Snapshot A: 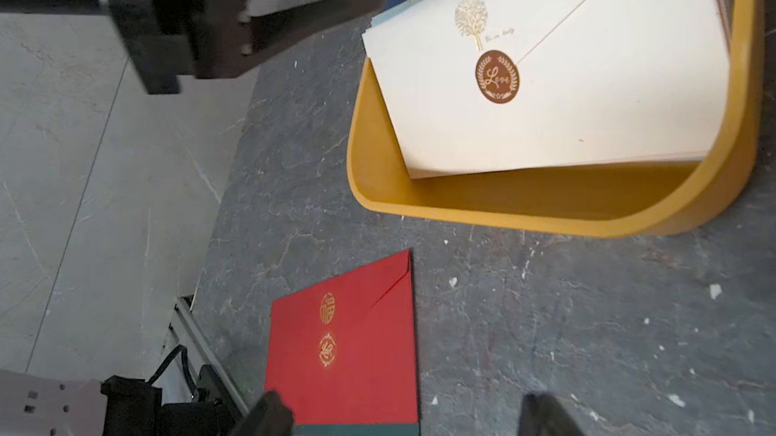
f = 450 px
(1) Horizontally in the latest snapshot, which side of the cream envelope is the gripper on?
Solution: Left.
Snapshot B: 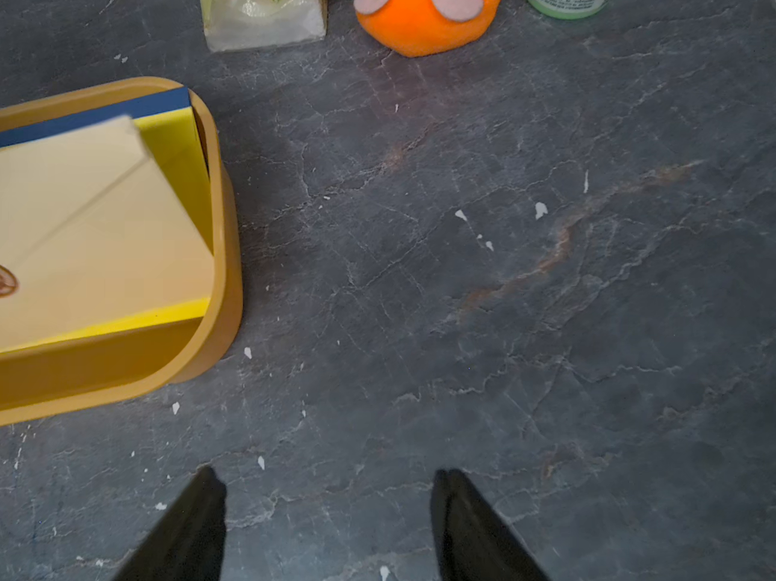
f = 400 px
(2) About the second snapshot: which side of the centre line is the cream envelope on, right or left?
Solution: Left.
